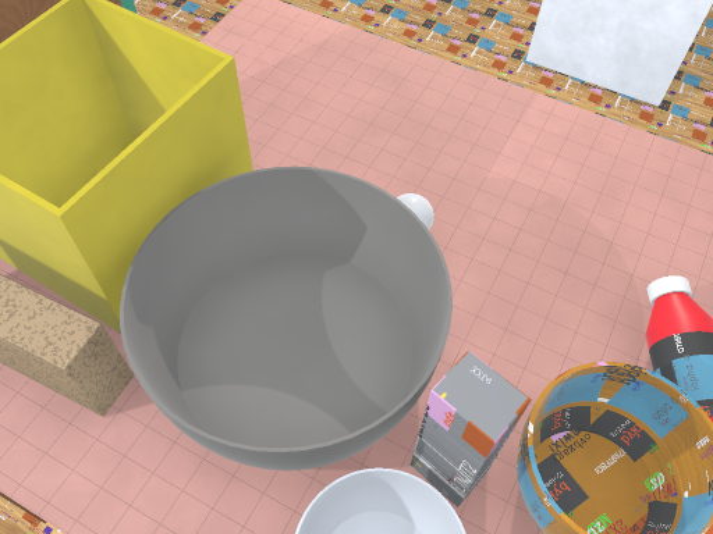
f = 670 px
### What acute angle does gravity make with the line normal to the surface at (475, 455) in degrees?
Approximately 90°

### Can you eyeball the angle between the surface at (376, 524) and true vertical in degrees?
Approximately 90°

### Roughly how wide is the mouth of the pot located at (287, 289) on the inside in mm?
Approximately 210 mm

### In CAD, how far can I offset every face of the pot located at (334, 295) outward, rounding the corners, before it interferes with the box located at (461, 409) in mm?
Approximately 13 mm

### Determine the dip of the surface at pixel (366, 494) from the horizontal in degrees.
Approximately 68°

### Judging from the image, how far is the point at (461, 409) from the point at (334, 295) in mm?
Approximately 206 mm

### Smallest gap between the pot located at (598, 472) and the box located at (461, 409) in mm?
Approximately 9 mm

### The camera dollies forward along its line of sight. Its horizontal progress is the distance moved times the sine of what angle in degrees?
Approximately 33°

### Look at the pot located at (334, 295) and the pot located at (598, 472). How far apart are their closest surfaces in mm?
Approximately 63 mm

